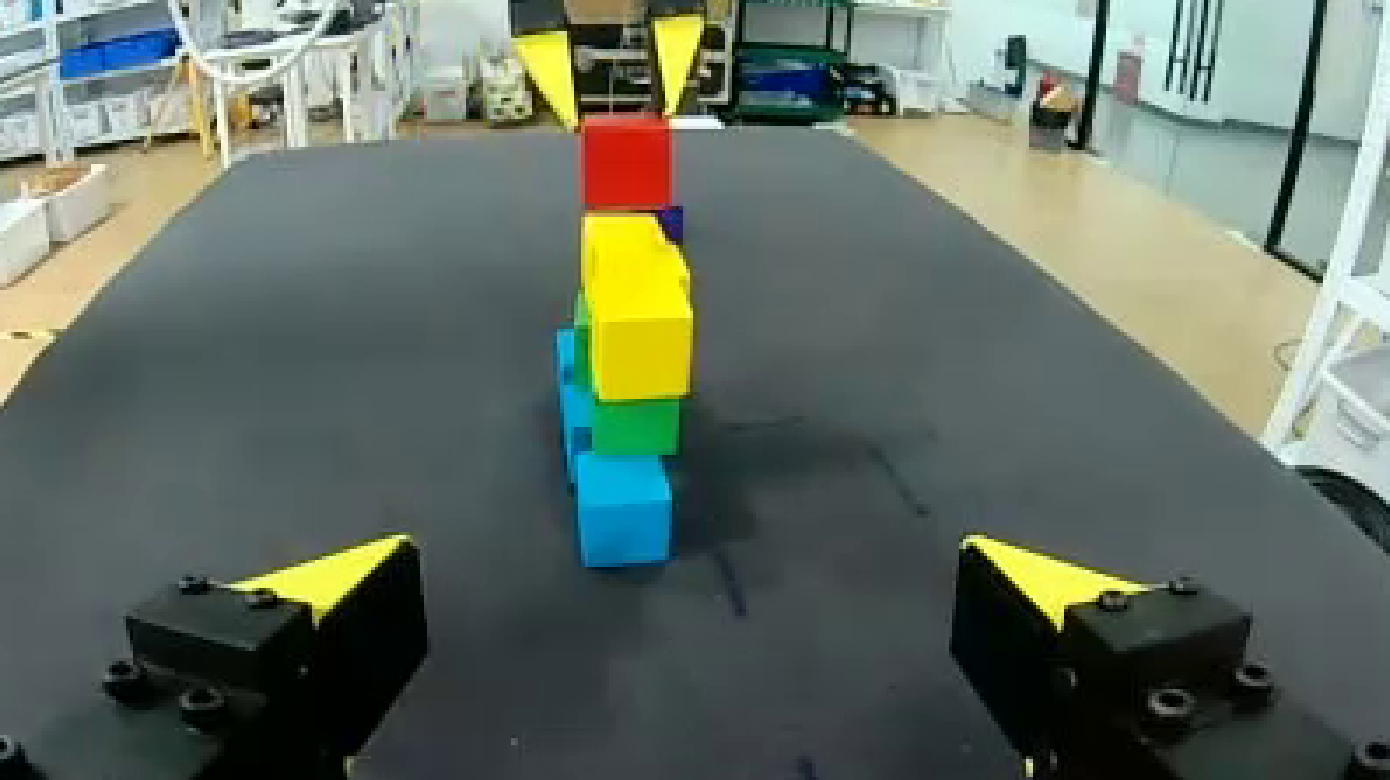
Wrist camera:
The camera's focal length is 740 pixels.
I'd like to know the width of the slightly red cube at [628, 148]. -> About 3.1 cm
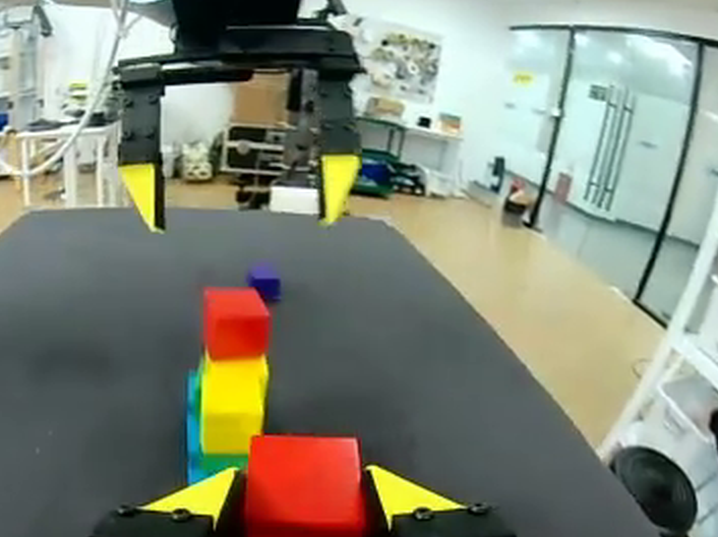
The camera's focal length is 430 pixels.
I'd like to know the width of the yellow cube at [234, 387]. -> About 3.1 cm
